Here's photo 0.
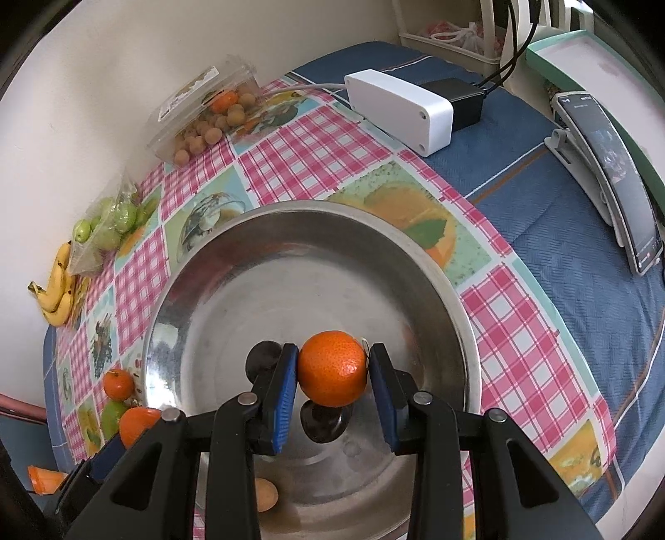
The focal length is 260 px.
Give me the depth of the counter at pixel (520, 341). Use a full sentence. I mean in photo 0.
From where the picture was taken, the counter at pixel (520, 341) is about 11.8 centimetres away.
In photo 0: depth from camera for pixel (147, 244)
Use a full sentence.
As far as I can tell, pixel (147, 244) is 25.6 centimetres from the camera.
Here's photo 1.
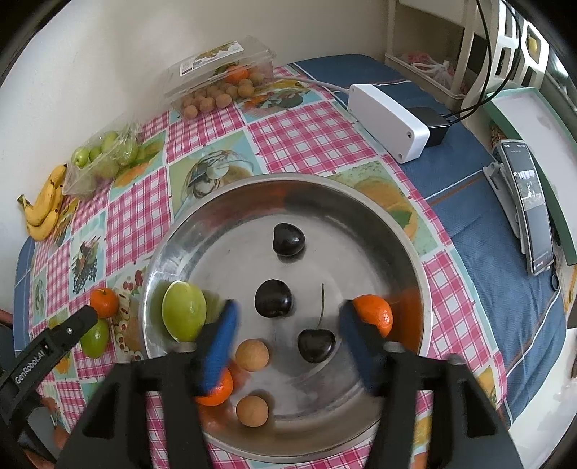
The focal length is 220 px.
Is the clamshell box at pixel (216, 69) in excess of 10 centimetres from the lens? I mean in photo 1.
Yes
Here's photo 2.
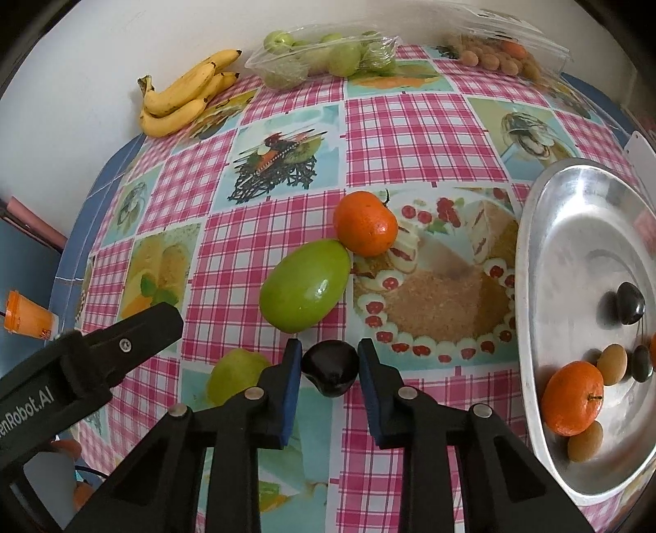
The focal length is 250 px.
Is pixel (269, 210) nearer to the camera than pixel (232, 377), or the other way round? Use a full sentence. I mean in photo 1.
The nearer to the camera, of pixel (232, 377) and pixel (269, 210), is pixel (232, 377).
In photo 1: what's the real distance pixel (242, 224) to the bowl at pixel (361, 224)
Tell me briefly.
Straight-line distance, pixel (242, 224) to the bowl at pixel (361, 224): 10.6 centimetres.
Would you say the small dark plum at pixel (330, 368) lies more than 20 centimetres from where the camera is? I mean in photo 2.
No
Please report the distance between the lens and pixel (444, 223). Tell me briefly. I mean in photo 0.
The camera sees pixel (444, 223) at a depth of 15.7 centimetres.
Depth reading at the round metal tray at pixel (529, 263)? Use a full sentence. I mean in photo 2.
The range from the camera to the round metal tray at pixel (529, 263) is 9.4 centimetres.
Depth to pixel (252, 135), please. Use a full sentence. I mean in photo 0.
From where the picture was taken, pixel (252, 135) is about 25.6 centimetres away.
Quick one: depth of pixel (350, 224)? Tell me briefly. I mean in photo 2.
The range from the camera to pixel (350, 224) is 12.2 centimetres.
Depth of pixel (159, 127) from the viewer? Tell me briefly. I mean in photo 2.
Looking through the camera, pixel (159, 127) is about 29.1 centimetres away.
